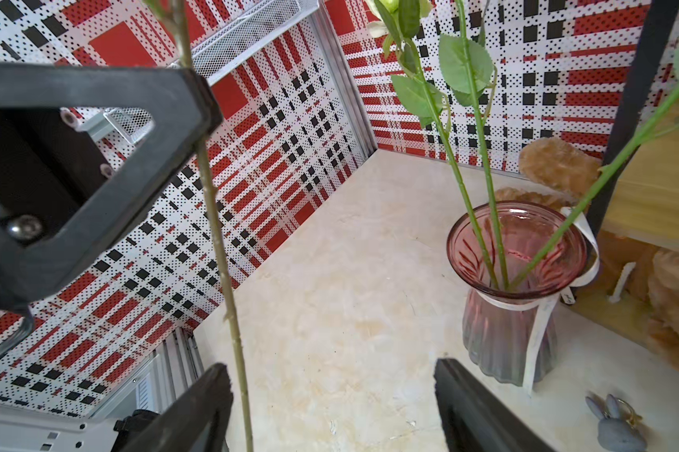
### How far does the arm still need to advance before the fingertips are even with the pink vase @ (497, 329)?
Around 14.3cm forward.

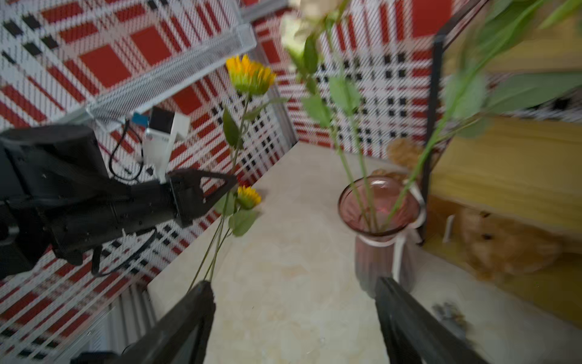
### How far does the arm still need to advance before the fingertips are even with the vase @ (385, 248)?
Around 15.7cm forward.

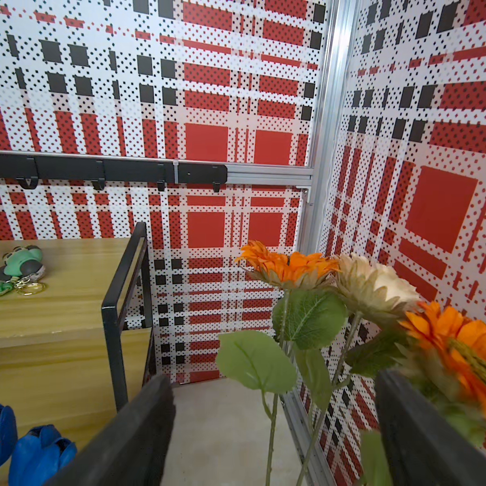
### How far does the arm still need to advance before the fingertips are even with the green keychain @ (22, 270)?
Around 19.1cm forward.

